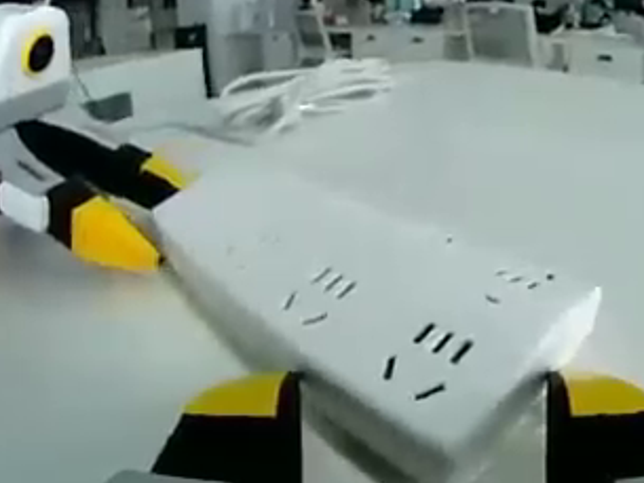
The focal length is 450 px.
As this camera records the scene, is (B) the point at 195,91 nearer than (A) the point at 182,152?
No

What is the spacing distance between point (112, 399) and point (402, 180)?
23.4 cm

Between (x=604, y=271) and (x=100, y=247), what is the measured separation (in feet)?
0.818

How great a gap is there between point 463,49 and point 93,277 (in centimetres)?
252.9

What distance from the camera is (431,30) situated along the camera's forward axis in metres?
2.478

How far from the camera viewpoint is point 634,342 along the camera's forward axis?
14.1 cm

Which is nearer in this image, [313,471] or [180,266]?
[313,471]

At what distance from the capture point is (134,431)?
0.139m

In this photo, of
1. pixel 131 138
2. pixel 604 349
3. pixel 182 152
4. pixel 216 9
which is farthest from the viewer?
pixel 216 9

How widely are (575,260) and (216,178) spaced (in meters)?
0.200

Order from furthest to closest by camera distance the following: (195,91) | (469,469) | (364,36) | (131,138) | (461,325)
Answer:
(364,36), (195,91), (131,138), (461,325), (469,469)

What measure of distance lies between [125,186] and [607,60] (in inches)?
87.68

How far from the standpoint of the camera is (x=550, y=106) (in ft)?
1.596

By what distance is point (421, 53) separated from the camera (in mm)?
2507

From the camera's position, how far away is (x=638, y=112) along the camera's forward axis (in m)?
0.438

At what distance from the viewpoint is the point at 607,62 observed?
170.2cm

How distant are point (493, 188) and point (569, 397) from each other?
0.218m

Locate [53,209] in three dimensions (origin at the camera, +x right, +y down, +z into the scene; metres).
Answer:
(-0.141, -0.011, 0.203)

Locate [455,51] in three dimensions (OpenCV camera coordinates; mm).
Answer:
(746, -1104, 2342)

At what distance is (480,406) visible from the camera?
3.89 inches

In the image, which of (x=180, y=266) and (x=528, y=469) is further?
(x=180, y=266)

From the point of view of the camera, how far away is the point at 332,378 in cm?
11.9

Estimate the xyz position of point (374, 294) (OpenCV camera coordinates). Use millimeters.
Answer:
(16, 17, 141)
